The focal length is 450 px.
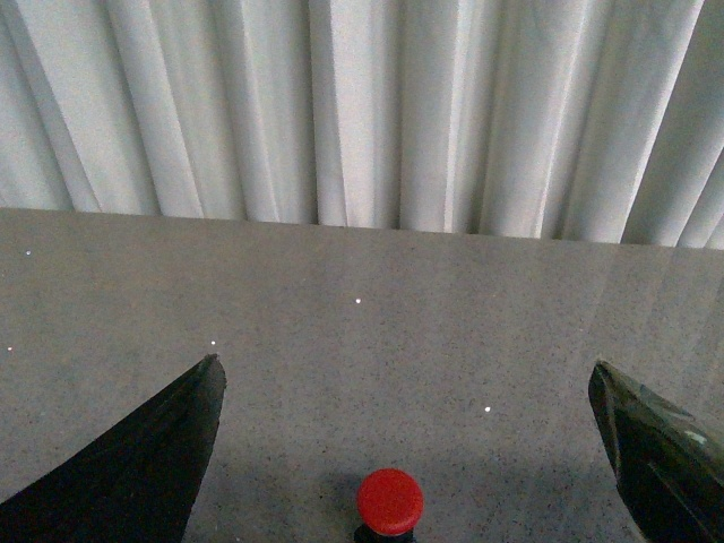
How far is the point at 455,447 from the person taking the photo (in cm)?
36.3

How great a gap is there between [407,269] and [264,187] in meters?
0.279

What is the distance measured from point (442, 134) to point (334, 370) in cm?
37.0

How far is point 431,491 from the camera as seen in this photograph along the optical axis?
1.085ft

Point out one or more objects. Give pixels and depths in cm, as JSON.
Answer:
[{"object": "button", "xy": [390, 501], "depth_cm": 25.1}]

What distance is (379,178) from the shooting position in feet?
2.301

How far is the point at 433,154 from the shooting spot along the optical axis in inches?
25.26

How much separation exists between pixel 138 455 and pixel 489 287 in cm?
53.2

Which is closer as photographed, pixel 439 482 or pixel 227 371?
pixel 439 482

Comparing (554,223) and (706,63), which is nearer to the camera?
(706,63)

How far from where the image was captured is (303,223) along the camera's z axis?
2.515ft

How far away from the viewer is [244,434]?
37.7 centimetres

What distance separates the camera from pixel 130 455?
0.069 meters

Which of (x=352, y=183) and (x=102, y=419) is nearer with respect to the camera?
(x=102, y=419)

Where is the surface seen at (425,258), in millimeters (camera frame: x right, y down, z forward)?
(90, -28, 635)

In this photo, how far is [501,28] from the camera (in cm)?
57.1

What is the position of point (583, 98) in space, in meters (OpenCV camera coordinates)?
(0.301, -0.244, 0.609)

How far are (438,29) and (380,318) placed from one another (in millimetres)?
359
